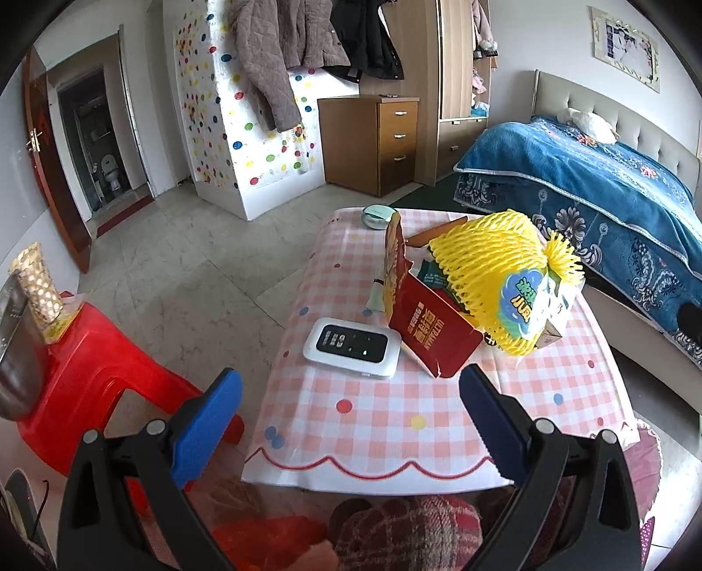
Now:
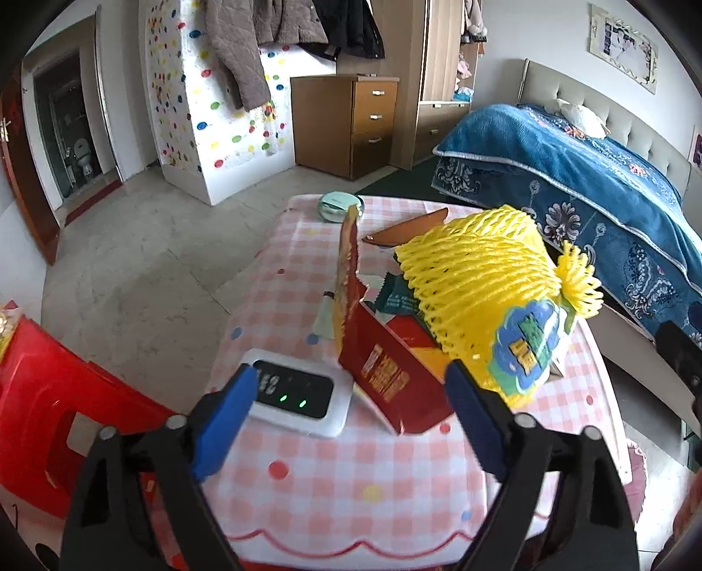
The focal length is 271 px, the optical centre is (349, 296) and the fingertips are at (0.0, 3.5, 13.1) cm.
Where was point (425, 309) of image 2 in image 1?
[451, 280]
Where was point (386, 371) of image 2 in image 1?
[426, 322]
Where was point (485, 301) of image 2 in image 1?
[492, 271]
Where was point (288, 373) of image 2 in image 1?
[352, 332]
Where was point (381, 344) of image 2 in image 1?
[423, 301]
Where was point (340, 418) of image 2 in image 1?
[393, 363]
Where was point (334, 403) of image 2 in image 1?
[388, 352]
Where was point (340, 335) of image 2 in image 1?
[391, 304]
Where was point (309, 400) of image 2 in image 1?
[369, 350]
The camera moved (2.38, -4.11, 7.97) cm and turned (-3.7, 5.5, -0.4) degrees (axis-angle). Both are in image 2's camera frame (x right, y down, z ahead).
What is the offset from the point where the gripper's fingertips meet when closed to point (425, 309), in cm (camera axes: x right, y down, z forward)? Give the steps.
In image 1: (451, 280)
Lens distortion: small
With the camera's turn undone = (451, 280) rotated by (3.7, -5.5, 0.4) degrees = (423, 264)
Shift in y = 264 - 309 = -45 px
Pixels from centre = 264 - 296 = -32 px
Depth = (focal length * move down - pixels from centre * move ahead) / shift = (271 * (-4.11) - (-32) * 7.97) / (-45) = (-1113.81 - (-255.04)) / (-45) = -858.77 / (-45) = 19.1 cm
Right of the camera = (x - centre x) * depth / focal length = (425 - 349) * 19.1 / 271 = 5.4 cm
Down from the camera = (y - centre y) * depth / focal length = (309 - 296) * 19.1 / 271 = 0.9 cm
From the fingertips = (right, down, depth) - fingertips = (5.4, 0.9, 19.1) - (0.0, 3.5, 13.1) = (5.4, -2.6, 6.0) cm
Would the fingertips close on that exact spot? no
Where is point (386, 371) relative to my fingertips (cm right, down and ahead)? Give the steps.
In image 1: (426, 322)
Lens distortion: small
With the camera's turn undone = (426, 322) rotated by (3.7, -5.5, 0.4) degrees = (398, 304)
Shift in y = 304 - 371 = -67 px
Pixels from centre = 304 - 296 = 8 px
Depth = (focal length * move down - pixels from centre * move ahead) / shift = (271 * (-4.11) - 8 * 7.97) / (-67) = (-1113.81 - 63.76) / (-67) = -1177.57 / (-67) = 17.6 cm
Right of the camera ≈ 2.4 cm
Down from the camera ≈ 5.0 cm
From the fingertips = (right, down, depth) - fingertips = (2.4, 5.0, 17.6) - (0.0, 3.5, 13.1) = (2.4, 1.5, 4.5) cm
Would the fingertips close on that exact spot? no
